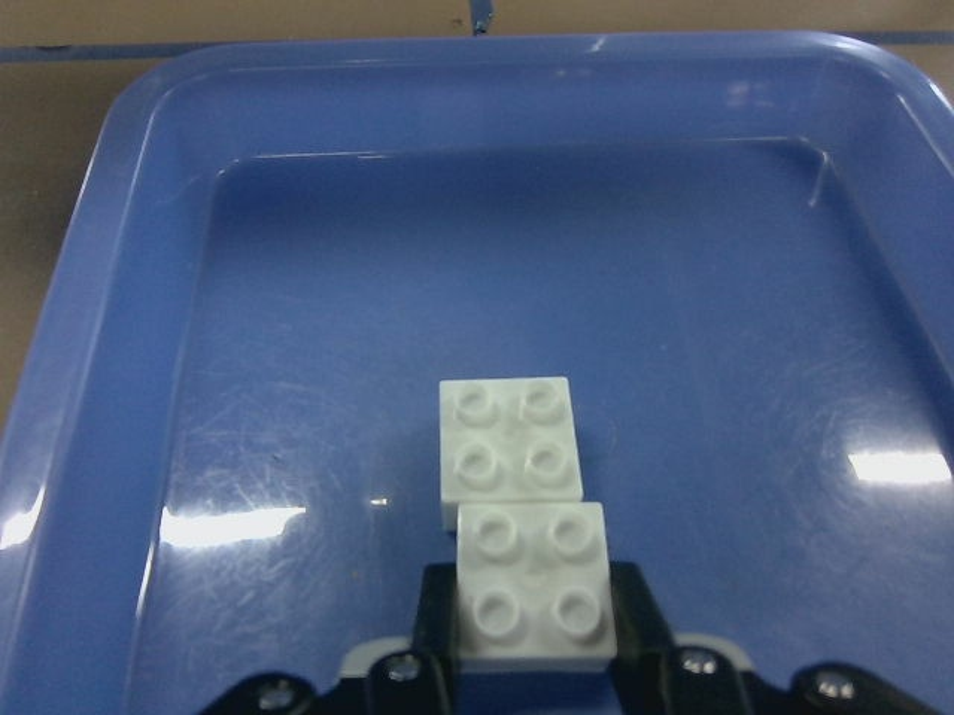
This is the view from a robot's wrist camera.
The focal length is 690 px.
- In the gripper frame, what is the left/right and up/down move toward the shallow blue plastic tray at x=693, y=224?
- right by 59 millimeters; up by 96 millimeters
- Along the approach direction, how far must the gripper still advance to reach the shallow blue plastic tray?
- 79 millimeters
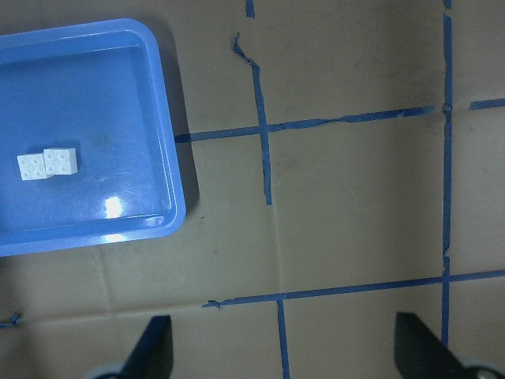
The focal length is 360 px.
- In the gripper frame, what is the left/right and up/down move toward the block at x=60, y=159?
- left by 258 millimeters; up by 67 millimeters
- Along the approach direction, how far must the gripper still advance to reach the block at x=60, y=159?
- 308 millimeters
